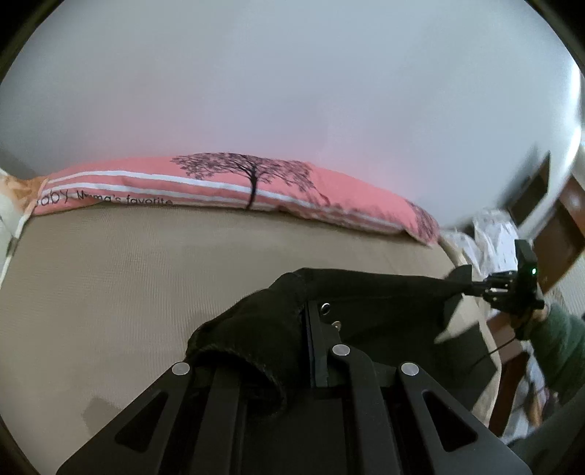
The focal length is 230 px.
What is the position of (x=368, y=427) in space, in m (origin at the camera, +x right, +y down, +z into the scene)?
(0.019, 0.046, 0.042)

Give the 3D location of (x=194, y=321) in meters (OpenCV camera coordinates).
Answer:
(-0.110, 0.081, 0.225)

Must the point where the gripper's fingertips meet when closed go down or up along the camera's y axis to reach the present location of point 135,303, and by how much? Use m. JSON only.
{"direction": "down", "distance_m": 0.027}

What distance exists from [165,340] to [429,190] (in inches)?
36.14

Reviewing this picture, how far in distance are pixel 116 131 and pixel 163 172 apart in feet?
0.750

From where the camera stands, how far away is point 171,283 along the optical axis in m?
0.239

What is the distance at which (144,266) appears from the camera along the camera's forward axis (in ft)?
0.768

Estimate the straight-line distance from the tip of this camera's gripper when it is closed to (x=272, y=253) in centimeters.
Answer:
21.3

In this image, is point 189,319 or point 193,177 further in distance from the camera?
point 193,177

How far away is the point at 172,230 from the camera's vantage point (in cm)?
28.3

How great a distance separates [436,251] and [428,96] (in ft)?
1.716

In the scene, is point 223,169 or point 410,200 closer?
point 223,169

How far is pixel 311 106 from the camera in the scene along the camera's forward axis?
1.371ft

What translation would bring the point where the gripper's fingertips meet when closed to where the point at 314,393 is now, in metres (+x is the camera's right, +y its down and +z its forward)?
(0.007, 0.012, -0.068)

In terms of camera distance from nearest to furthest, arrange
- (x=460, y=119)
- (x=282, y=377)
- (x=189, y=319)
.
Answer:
(x=282, y=377), (x=189, y=319), (x=460, y=119)

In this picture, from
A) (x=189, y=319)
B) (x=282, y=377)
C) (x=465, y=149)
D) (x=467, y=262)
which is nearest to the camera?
(x=282, y=377)

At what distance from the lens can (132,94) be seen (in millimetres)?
275

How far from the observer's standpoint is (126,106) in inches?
11.26

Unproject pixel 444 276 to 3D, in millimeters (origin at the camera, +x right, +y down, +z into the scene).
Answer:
(483, 89, 604)

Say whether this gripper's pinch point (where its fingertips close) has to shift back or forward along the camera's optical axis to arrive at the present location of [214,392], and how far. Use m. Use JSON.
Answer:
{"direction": "back", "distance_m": 0.075}

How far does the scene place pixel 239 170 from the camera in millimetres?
329

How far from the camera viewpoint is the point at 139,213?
0.271 m

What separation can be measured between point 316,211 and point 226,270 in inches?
7.70

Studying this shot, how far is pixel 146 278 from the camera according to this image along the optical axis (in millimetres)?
226

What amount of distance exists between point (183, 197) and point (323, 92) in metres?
0.357

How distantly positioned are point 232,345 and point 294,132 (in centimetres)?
48.8

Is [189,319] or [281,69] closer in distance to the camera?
[189,319]
